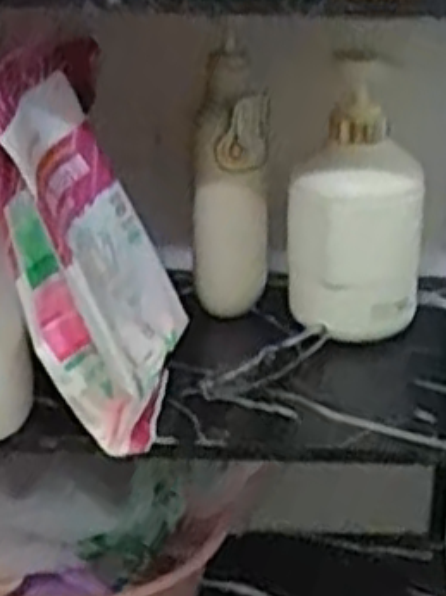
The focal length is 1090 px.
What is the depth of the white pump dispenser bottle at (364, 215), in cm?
82.9
